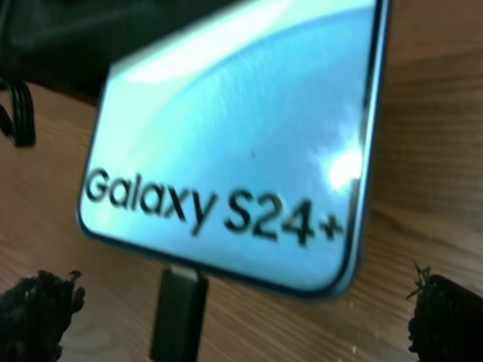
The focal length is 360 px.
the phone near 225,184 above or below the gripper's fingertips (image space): above
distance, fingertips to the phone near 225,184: 3.4 centimeters
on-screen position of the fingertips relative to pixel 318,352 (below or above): above
